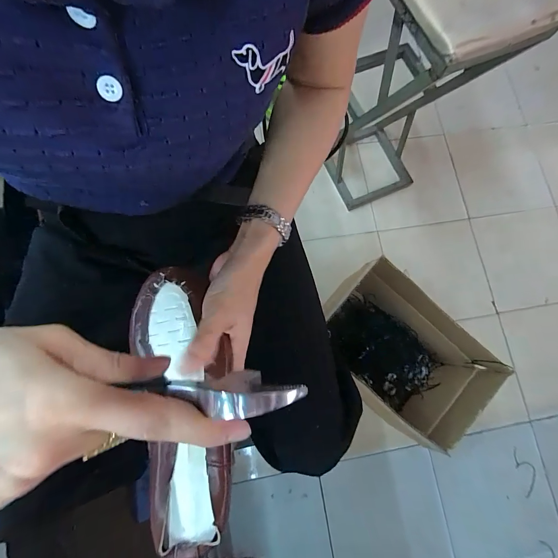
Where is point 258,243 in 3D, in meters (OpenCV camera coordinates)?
(-0.019, -0.033, 0.299)

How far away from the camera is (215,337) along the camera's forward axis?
0.27 metres

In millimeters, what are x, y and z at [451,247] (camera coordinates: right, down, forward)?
(714, -132, 1299)

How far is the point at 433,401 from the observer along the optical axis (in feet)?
3.42

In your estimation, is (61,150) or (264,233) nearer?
(61,150)

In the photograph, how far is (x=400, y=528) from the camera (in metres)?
1.05

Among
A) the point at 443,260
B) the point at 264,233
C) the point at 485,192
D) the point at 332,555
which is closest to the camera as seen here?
the point at 264,233

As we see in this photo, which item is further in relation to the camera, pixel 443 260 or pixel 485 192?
pixel 485 192

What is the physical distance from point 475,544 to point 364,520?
0.40 meters

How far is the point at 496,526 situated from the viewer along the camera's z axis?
1.08 m

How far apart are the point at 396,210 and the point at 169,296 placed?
1230 mm

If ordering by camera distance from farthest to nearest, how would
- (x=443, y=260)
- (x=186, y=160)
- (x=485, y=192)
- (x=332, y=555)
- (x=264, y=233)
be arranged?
1. (x=485, y=192)
2. (x=443, y=260)
3. (x=332, y=555)
4. (x=264, y=233)
5. (x=186, y=160)

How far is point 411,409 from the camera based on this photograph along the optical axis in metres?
1.02

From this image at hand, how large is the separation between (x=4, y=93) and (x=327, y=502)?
1261 mm

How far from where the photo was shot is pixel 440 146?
139.9 centimetres

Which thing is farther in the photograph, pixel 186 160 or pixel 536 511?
pixel 536 511

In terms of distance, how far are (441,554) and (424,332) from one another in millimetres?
726

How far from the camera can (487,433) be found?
1171 millimetres

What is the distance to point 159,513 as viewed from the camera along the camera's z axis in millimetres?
243

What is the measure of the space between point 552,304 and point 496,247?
0.30m

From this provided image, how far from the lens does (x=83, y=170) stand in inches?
7.81

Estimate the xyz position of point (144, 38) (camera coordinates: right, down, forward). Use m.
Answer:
(-0.072, -0.128, 0.167)

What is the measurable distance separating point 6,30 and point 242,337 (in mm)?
241
